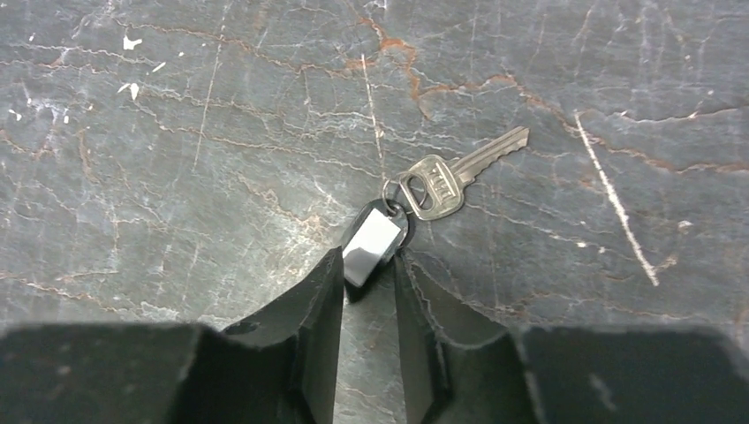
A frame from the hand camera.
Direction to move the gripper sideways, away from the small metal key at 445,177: left.
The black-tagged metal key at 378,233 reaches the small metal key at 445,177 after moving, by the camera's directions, 0.027 metres right, 0.022 metres up and 0.002 metres forward.
